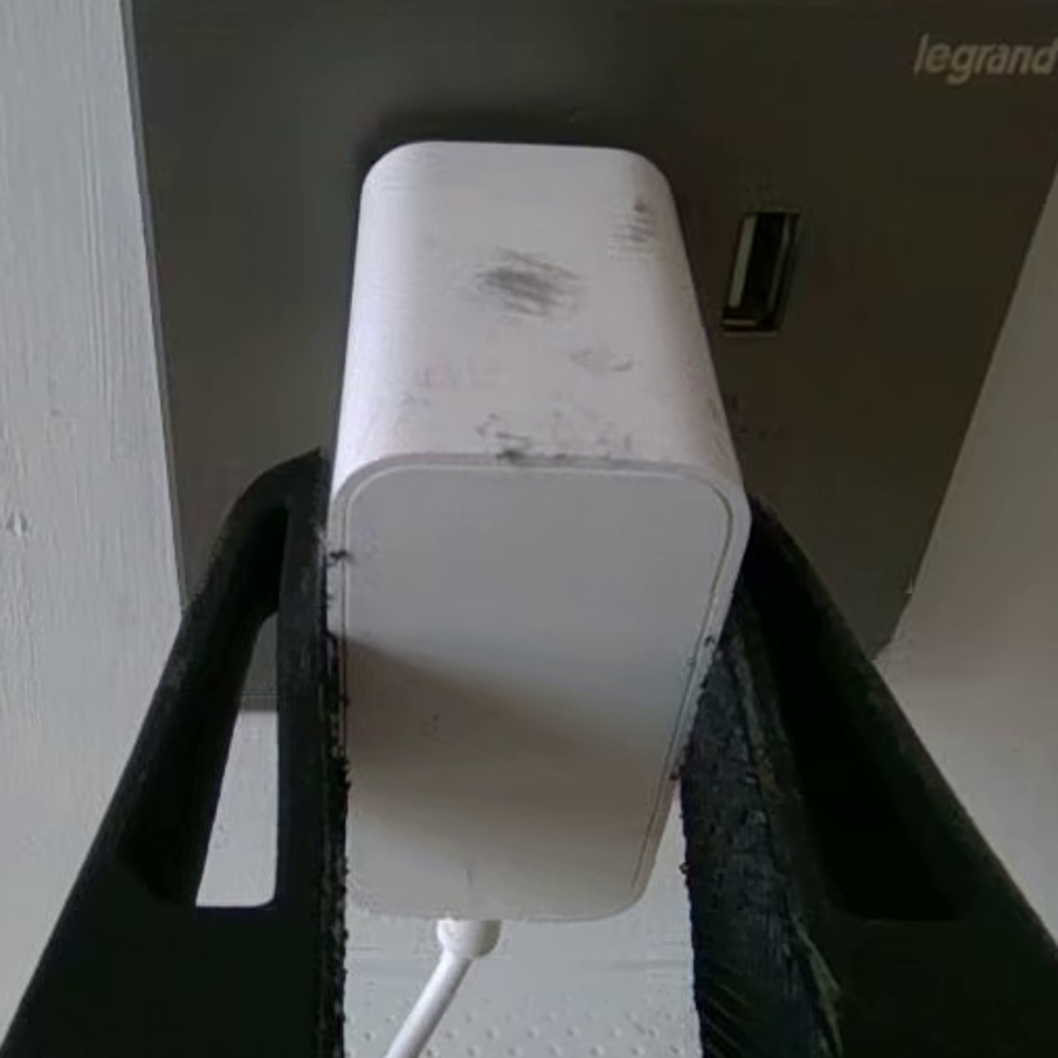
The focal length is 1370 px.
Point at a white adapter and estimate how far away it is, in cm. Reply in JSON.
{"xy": [532, 482], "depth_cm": 9.1}
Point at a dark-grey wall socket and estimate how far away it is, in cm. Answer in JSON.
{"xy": [921, 253], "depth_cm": 13.0}
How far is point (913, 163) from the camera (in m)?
0.12
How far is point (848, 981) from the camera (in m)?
0.07
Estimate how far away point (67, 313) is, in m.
0.14
